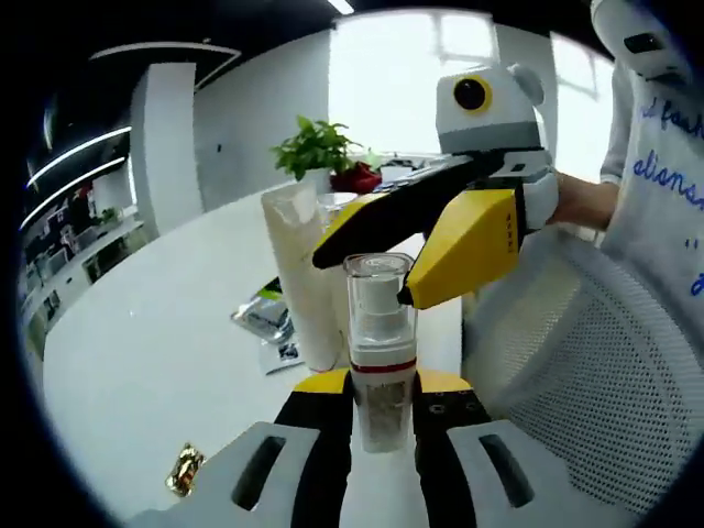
Quick one: depth of pixel <369, 410>?
Answer: 0.094 meters
Does pixel <364, 121> appear deeper in the image than pixel <360, 205>? (yes/no)
Answer: yes
Pixel <305, 152> is how far from the camera?
Answer: 0.858 meters
